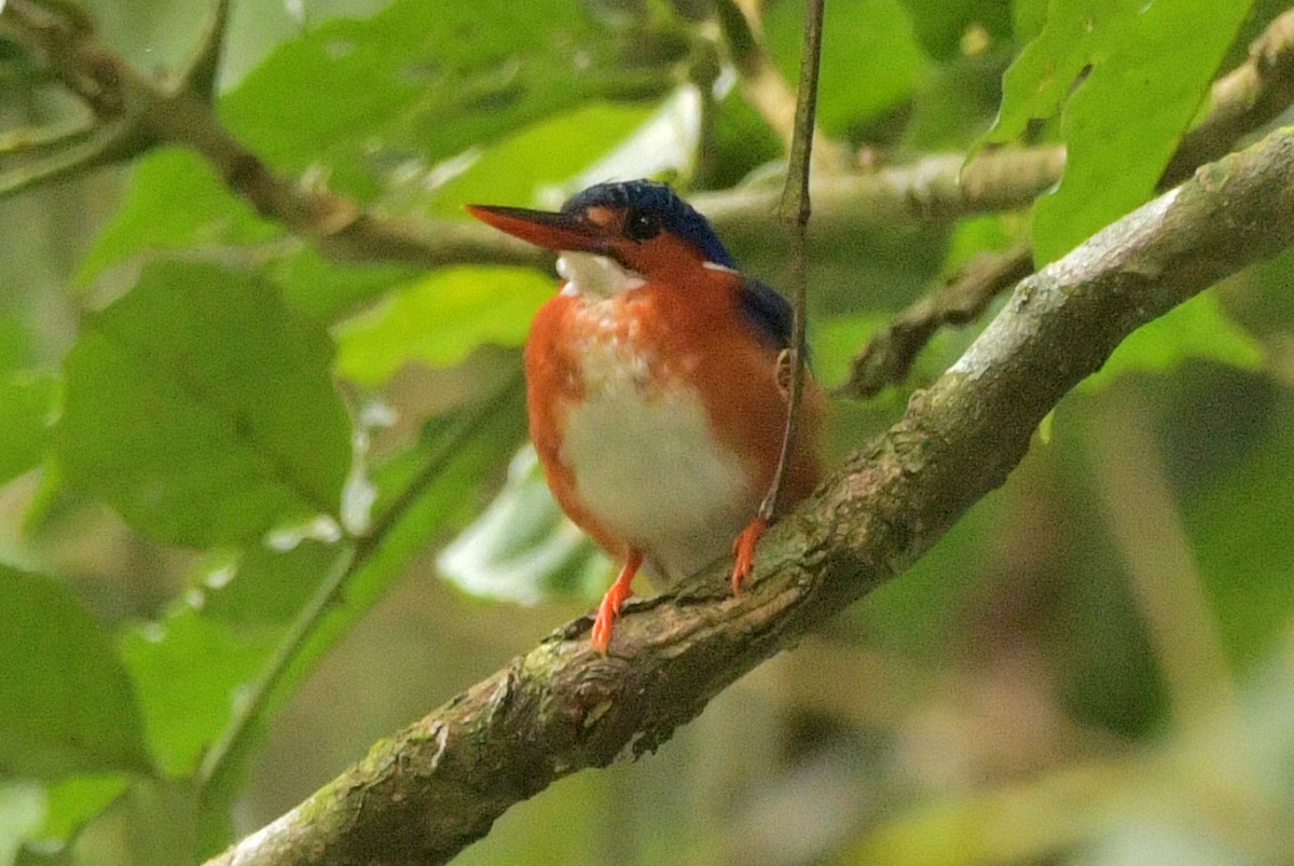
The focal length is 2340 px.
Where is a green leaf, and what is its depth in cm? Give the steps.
Location: (205, 409)
Edge pixels: (80, 337), (339, 486)
Span in the image = √((339 - 80)² + (486 - 337)²) = 299 px
Actual span ≈ 5.0 cm
Depth = focal length · actual span / span in the image = 2340 · 5.0 / 299 = 39.1 cm
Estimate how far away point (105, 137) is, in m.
0.39
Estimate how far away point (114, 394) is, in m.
0.38
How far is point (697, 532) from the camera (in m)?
0.38
